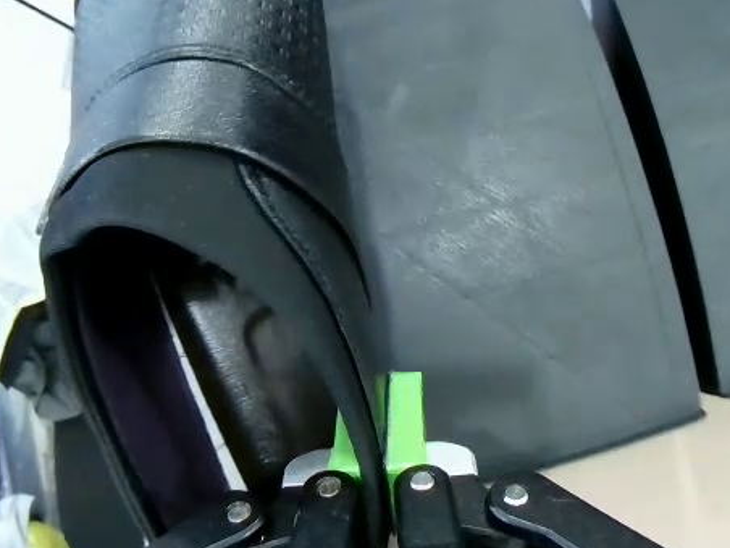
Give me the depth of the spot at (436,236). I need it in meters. 0.235
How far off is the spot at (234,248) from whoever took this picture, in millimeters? 100
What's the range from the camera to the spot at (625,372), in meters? 0.220
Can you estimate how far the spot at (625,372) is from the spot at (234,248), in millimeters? 181
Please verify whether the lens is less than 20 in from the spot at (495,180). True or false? True
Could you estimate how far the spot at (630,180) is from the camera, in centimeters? 22.4
